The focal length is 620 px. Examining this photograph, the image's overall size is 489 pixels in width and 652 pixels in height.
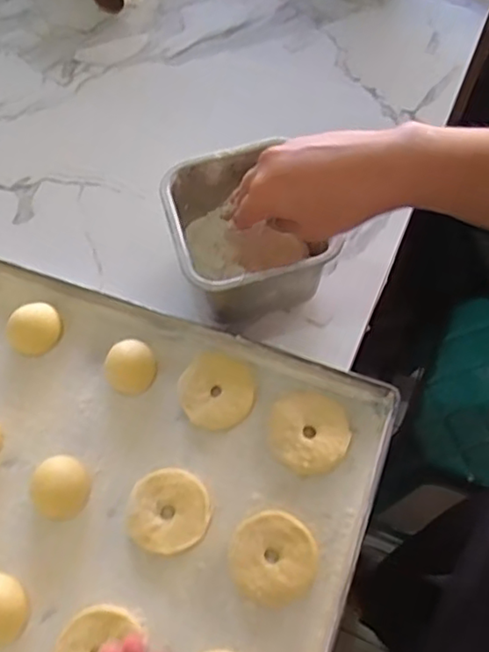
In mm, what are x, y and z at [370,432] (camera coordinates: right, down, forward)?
(93, 79, 474)

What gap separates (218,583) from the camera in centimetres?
42.9

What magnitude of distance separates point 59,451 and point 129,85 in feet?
1.25

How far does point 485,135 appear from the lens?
361 mm

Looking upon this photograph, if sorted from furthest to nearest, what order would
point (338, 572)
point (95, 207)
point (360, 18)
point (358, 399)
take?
1. point (360, 18)
2. point (95, 207)
3. point (358, 399)
4. point (338, 572)

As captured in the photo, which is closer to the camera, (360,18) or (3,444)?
(3,444)

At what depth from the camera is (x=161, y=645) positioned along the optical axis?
412 millimetres

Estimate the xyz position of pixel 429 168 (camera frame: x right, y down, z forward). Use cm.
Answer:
(10.6, -9.2, 36.2)

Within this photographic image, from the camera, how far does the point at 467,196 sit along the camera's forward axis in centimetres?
36.9

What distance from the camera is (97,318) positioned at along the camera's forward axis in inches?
20.35

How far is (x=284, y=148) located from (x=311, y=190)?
0.04 metres

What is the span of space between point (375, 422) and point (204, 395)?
0.427 feet

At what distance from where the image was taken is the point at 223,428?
473mm

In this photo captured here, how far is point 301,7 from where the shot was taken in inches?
26.48

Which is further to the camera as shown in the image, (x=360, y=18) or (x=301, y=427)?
(x=360, y=18)

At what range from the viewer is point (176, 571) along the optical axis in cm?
43.4

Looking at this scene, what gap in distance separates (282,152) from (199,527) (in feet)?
0.86

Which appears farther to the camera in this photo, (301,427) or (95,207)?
(95,207)

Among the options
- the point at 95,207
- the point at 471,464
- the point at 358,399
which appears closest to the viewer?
the point at 358,399

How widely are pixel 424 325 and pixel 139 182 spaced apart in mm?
820

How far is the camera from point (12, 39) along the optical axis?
0.67 meters

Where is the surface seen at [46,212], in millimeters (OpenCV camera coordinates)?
(-187, -107, 570)

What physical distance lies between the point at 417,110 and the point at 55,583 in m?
0.52
